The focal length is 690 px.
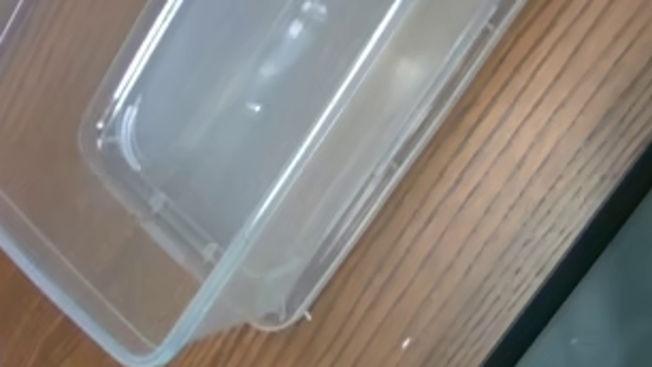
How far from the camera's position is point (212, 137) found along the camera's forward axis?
416 mm

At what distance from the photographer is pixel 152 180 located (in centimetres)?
43.6

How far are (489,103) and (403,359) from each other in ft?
0.456

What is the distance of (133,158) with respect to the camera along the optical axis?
442mm

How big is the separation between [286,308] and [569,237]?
159mm

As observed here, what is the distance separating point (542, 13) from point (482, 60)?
0.037 meters

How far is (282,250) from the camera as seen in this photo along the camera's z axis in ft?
1.097

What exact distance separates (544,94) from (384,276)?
0.124 m

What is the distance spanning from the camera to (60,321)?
1.544 ft

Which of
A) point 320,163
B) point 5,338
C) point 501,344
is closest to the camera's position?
point 320,163

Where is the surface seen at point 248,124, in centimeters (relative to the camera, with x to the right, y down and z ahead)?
(-4.2, -3.3, 40.5)

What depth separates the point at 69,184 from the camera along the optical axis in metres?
0.465

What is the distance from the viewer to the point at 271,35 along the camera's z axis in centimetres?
39.9

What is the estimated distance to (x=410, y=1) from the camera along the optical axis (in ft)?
0.906

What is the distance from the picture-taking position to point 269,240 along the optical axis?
11.81 inches

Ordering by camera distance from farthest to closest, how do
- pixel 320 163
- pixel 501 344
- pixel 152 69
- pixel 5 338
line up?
pixel 5 338 > pixel 152 69 > pixel 501 344 > pixel 320 163

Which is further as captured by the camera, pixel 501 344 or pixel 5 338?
pixel 5 338

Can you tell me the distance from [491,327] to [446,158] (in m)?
0.088

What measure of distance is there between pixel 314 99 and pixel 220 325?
13.2 cm

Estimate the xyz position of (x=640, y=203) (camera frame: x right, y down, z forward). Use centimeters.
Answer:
(14.4, 0.9, 30.0)

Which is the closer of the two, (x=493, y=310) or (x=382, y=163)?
(x=493, y=310)

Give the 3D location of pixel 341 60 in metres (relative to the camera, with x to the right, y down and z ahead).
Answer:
(0.010, -0.065, 0.377)

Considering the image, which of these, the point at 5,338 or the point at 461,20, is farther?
the point at 5,338
